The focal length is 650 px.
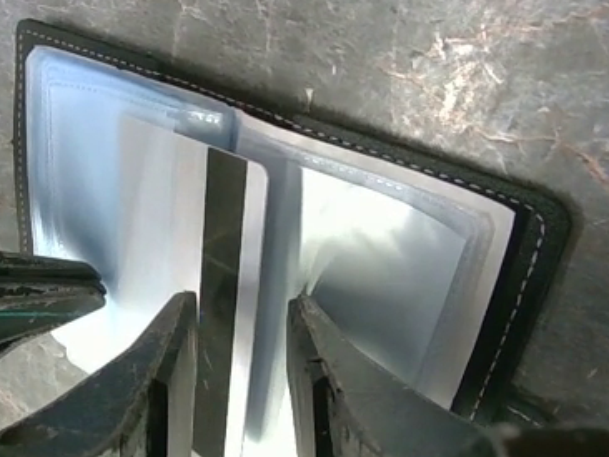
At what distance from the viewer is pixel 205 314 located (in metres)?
0.165

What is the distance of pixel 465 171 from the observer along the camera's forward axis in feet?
0.411

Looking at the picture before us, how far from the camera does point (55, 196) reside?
0.635 feet

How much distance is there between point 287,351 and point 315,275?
1.9 cm

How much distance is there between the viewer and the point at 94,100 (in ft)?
0.566

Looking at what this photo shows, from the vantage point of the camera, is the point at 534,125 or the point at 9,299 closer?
the point at 534,125

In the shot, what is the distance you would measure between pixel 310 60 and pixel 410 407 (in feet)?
0.266

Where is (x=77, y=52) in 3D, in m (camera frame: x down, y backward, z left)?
(-0.049, -0.177, 0.064)

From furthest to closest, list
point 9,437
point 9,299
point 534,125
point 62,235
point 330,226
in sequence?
point 62,235 → point 9,299 → point 330,226 → point 534,125 → point 9,437

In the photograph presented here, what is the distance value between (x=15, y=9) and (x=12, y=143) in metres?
0.045

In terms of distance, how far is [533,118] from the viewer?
0.384 ft

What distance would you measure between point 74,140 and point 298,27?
0.261 feet

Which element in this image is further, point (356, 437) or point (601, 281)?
point (601, 281)

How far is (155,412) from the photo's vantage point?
8.5 cm

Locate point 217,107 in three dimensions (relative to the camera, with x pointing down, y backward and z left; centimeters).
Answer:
(-2.8, -15.1, 2.0)

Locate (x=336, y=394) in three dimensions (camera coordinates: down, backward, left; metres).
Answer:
(0.023, -0.089, -0.004)

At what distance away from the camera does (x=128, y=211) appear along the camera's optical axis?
0.174m

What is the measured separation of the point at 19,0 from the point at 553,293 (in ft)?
0.559

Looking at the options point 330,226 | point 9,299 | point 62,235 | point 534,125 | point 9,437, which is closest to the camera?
point 9,437

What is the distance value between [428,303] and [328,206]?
2.9 centimetres

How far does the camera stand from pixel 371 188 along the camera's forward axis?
134 millimetres

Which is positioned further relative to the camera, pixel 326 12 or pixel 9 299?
pixel 9 299

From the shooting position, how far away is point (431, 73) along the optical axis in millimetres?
125
